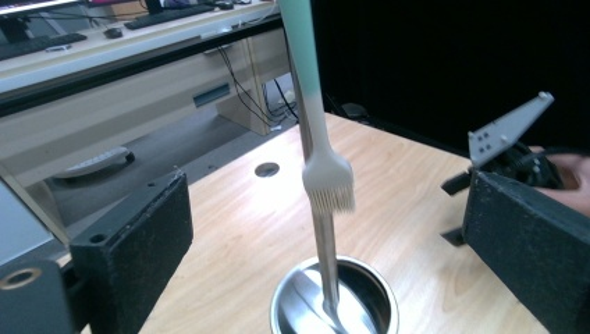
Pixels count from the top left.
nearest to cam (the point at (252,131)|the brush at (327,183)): The brush at (327,183)
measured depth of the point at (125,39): 1.24 metres
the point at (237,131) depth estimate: 2.04 metres
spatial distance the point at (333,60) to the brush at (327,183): 1.20 metres
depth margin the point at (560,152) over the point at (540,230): 0.25 metres
